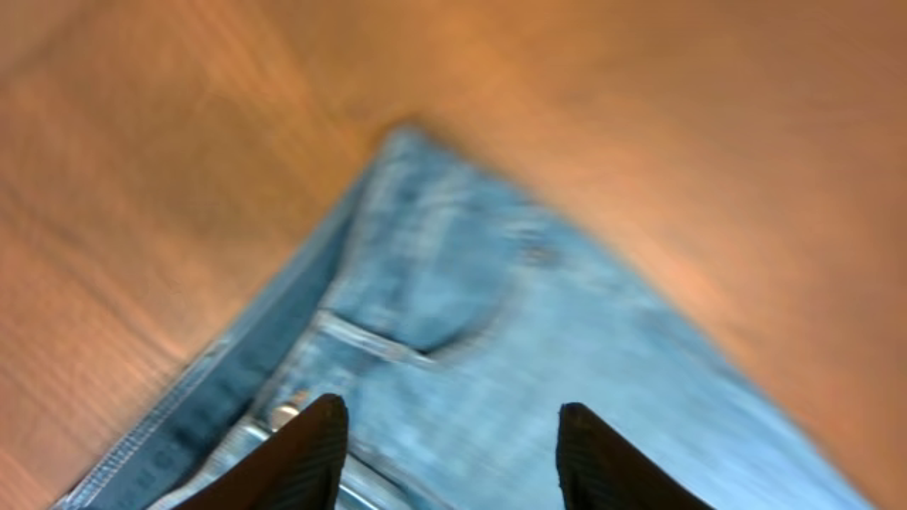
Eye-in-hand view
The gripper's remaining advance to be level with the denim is 7 inches.
